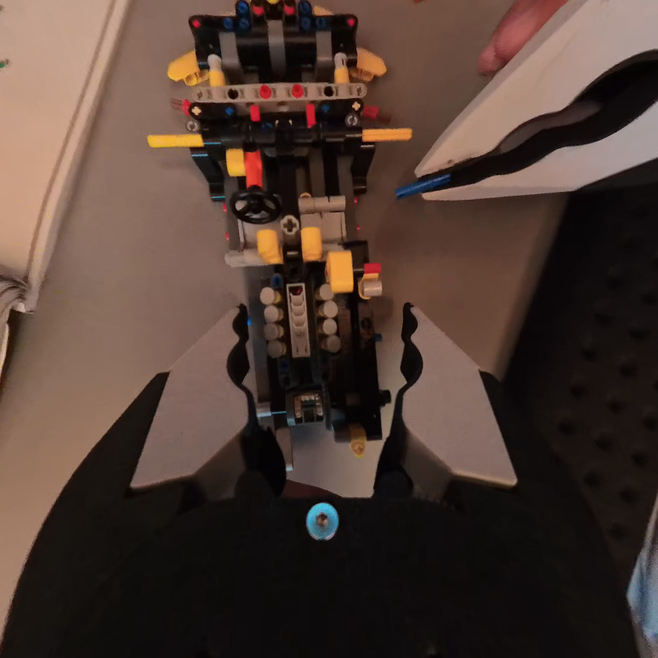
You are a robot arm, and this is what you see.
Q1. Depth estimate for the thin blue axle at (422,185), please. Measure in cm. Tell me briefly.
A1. 12.1 cm, roughly.

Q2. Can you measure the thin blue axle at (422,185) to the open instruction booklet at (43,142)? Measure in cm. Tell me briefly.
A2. That's roughly 20.4 cm.

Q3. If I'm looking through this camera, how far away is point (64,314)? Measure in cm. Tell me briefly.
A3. Point (64,314) sits about 15.3 cm away.

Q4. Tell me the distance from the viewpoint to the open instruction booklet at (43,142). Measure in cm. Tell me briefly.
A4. The camera is 15.2 cm from the open instruction booklet at (43,142).

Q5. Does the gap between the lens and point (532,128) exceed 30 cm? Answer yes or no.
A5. No.

